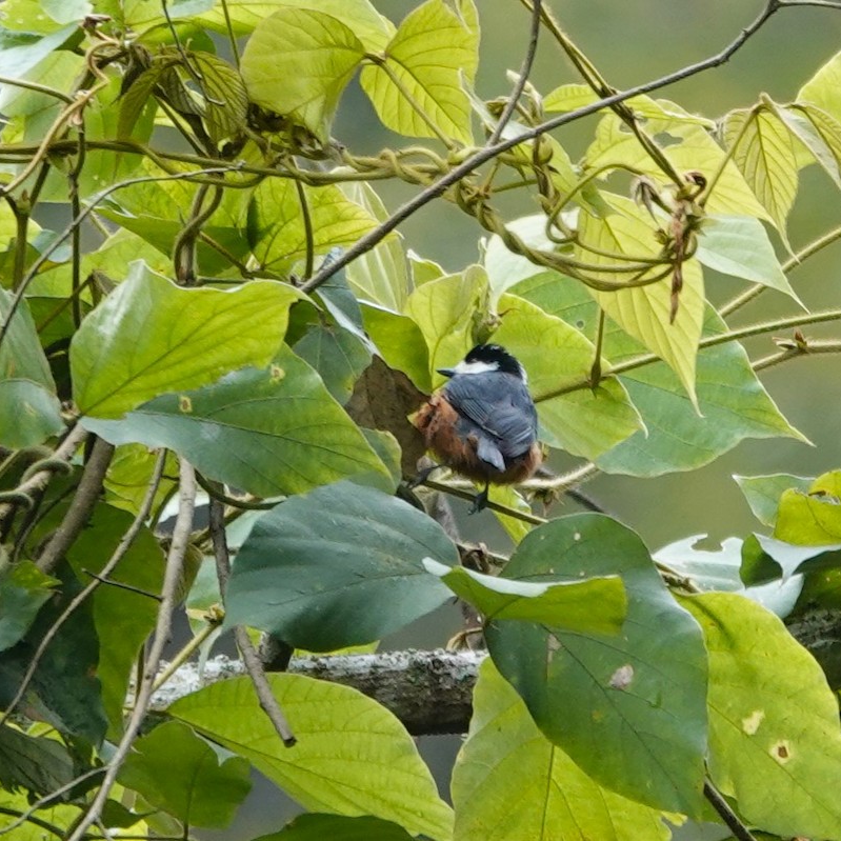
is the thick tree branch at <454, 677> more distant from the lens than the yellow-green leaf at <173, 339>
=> yes
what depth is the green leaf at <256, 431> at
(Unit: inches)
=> Somewhere near 46.4 in.
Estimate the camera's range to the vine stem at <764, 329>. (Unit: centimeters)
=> That's 139.8 cm.
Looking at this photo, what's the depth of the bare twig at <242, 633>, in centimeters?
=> The bare twig at <242, 633> sits about 116.6 cm away.
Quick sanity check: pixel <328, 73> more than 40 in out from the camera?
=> yes
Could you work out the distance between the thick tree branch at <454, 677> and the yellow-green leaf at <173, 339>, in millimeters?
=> ~376 mm
